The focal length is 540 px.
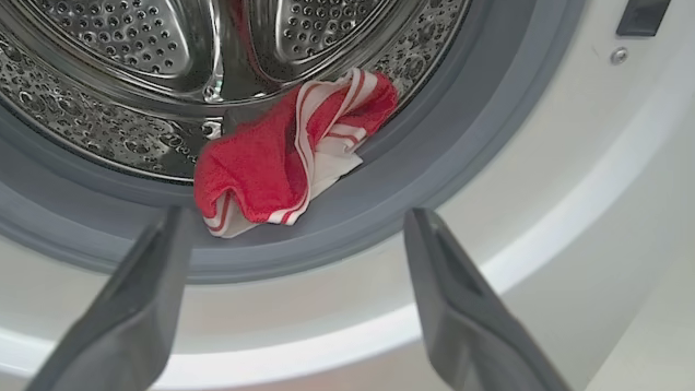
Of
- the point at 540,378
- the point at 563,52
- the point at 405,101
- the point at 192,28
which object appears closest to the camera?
the point at 540,378

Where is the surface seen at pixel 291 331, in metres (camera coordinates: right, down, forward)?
(-0.037, 0.088, 0.348)

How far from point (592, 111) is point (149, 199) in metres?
0.25

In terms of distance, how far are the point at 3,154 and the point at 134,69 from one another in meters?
0.36

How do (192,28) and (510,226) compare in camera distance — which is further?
(192,28)

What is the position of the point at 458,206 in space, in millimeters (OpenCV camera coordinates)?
(62, 7, 312)

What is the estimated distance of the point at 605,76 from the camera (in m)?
0.27

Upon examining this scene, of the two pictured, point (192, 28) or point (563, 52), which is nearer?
point (563, 52)

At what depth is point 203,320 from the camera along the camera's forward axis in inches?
12.84

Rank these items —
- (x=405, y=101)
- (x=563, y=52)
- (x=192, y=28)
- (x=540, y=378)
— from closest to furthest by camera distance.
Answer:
(x=540, y=378) → (x=563, y=52) → (x=405, y=101) → (x=192, y=28)

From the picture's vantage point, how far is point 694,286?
806mm

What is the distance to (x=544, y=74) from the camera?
0.850 feet

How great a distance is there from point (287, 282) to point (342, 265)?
34 mm

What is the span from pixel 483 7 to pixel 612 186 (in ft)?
0.41

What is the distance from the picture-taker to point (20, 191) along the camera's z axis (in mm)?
243

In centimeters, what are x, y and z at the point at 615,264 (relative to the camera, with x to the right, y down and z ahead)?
(16.7, 4.4, 35.2)

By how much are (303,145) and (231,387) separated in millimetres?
158

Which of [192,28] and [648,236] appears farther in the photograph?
[192,28]

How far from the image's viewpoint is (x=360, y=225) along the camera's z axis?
0.30m

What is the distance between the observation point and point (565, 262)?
33.5 cm

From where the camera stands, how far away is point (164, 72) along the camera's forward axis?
1.935ft

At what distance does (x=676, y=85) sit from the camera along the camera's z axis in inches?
10.70

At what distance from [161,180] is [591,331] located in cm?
31.7
